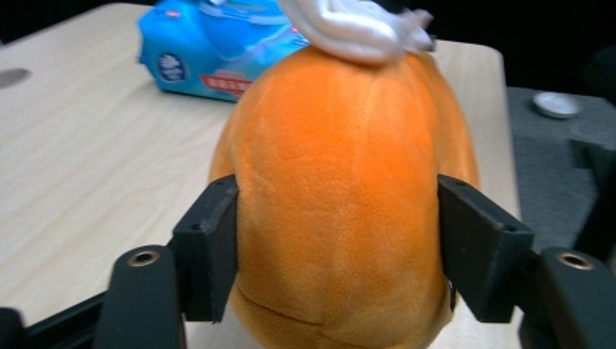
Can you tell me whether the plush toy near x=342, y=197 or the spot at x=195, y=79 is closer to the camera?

The plush toy near x=342, y=197

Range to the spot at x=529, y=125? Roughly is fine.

1300 mm

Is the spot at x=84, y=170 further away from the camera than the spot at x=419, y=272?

Yes

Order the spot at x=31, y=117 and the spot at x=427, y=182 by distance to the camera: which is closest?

The spot at x=427, y=182

